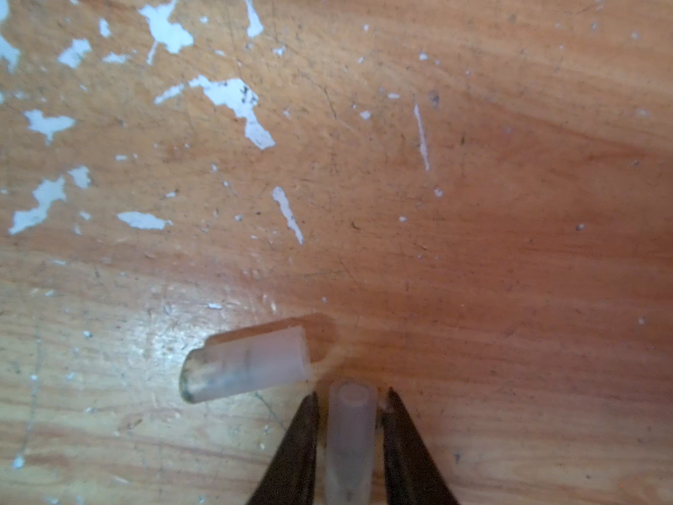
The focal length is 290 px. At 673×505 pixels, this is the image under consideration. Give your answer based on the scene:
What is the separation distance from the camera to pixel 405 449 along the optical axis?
0.224ft

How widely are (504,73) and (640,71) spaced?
4.9 cm

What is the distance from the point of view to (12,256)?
0.322 feet

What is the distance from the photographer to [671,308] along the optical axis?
97mm

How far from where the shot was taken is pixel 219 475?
0.102 meters

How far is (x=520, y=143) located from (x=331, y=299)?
82mm

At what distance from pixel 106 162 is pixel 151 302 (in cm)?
4.5

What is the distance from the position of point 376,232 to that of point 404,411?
51 mm

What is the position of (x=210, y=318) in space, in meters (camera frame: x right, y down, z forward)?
(-0.042, 0.021, 0.098)

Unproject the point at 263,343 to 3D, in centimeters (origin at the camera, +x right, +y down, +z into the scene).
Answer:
(-2.2, 2.6, 9.0)

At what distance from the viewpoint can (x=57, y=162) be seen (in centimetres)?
9.6

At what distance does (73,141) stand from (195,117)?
0.130 feet

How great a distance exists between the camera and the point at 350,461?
91 mm

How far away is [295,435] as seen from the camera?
0.075 meters

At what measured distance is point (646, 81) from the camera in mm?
92

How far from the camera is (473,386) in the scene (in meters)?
0.099

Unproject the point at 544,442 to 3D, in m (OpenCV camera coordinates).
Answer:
(0.075, 0.064, 0.100)

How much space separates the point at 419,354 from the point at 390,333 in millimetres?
13
